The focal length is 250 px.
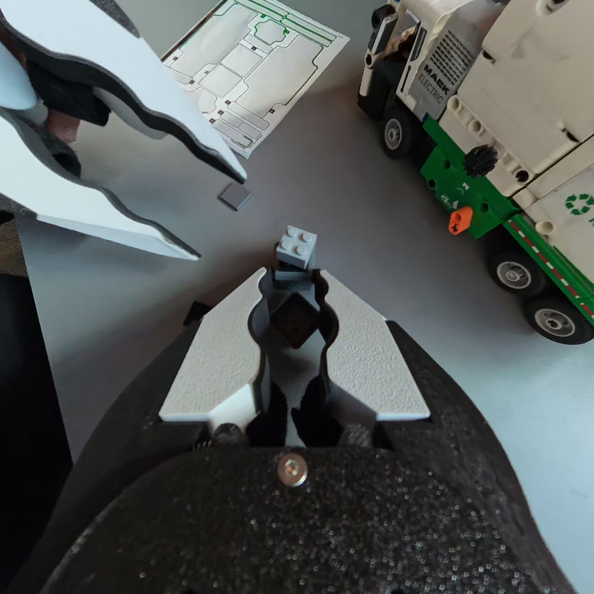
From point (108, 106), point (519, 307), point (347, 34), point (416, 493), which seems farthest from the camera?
point (347, 34)

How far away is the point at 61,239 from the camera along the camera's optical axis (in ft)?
0.544

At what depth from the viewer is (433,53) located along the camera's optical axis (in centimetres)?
12.2

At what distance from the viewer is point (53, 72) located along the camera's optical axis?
10.1 cm

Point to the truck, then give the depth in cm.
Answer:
(501, 135), 11.2 cm

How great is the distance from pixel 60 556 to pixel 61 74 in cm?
15.6

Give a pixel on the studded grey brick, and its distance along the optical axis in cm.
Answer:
(297, 246), 12.5 cm

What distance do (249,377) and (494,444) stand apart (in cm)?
6.2

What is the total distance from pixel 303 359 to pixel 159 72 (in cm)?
15.3

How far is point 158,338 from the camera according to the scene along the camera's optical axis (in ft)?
0.496

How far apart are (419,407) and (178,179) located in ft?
0.643

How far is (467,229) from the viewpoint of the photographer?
0.501ft

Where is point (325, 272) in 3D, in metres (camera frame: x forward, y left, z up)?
(0.127, -0.014, 0.013)

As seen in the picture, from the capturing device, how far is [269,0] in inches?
8.59

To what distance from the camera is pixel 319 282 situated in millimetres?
124

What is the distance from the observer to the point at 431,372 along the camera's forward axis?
0.074m

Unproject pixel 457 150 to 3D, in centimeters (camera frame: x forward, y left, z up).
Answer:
(13.4, -8.6, 7.9)

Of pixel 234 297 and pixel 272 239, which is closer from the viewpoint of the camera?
pixel 234 297

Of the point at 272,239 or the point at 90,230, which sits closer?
the point at 90,230
